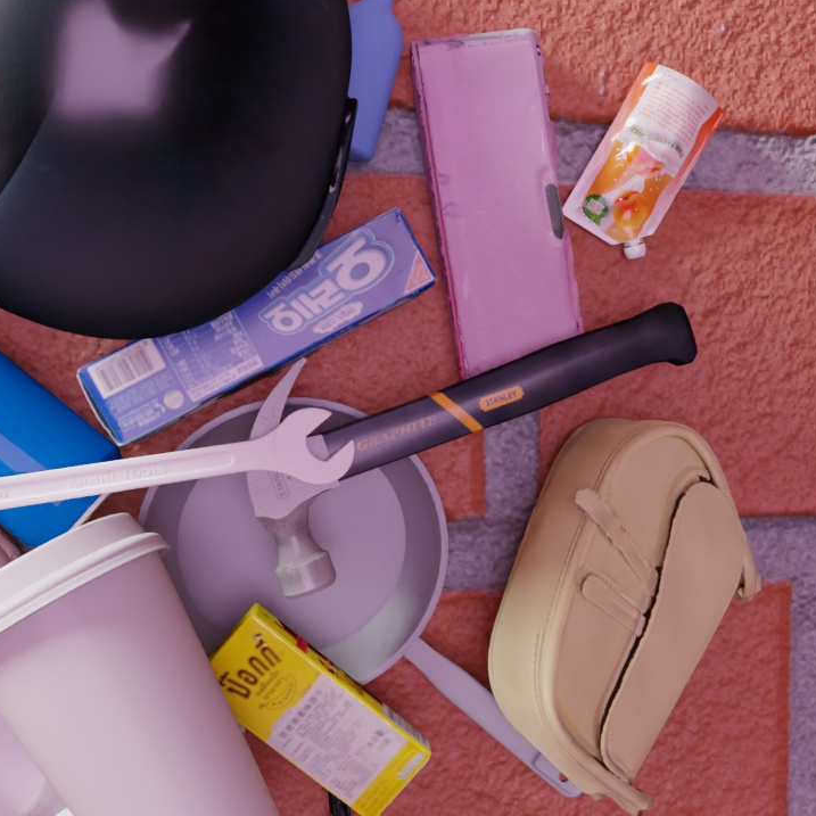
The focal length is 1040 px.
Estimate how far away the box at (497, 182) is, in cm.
70.9
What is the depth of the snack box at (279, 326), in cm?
67.2
